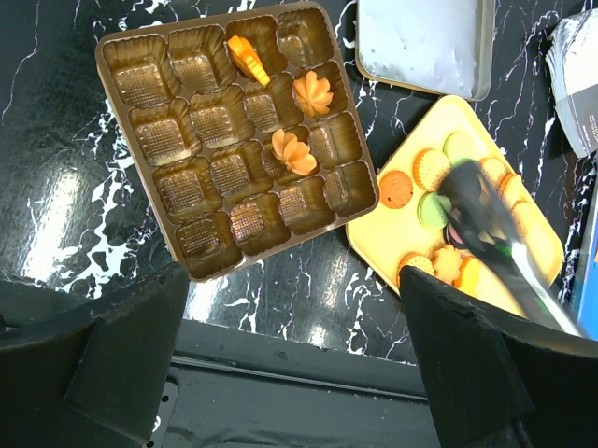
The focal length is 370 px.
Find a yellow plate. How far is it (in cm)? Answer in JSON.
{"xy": [383, 235], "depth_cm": 39.4}
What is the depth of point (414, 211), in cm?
40.8
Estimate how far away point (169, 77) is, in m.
0.282
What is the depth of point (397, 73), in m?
0.389
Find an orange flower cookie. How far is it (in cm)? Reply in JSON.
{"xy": [447, 261], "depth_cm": 41.5}
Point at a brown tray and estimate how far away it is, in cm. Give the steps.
Location: (198, 123)
Edges: (135, 164), (351, 93)
Apparent span = √((351 - 135)² + (164 - 93)²) = 227 px
True span ≈ 17.8 cm
Distance = focal length · true span / apparent span = 370 · 17.8 / 227 = 29.0 cm
